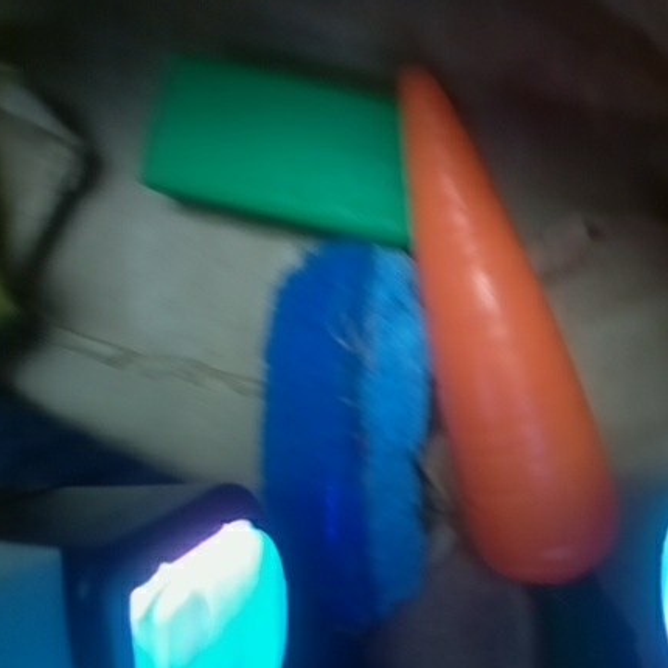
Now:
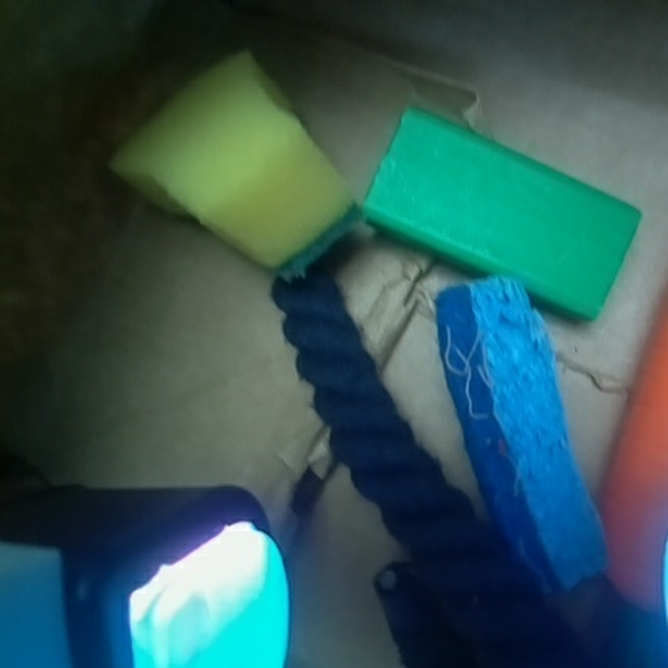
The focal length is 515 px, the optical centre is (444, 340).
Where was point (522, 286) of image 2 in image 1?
moved
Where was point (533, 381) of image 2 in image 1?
moved
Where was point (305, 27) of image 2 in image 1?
out of view
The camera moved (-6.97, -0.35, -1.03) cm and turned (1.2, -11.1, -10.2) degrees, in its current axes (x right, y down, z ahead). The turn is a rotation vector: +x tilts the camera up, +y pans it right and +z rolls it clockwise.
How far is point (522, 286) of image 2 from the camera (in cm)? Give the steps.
Match in image 1: it moved, so can't triangulate
Depth ≈ 12.1 cm
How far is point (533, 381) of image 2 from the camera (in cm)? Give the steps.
Match in image 1: it moved, so can't triangulate
Depth ≈ 11.2 cm
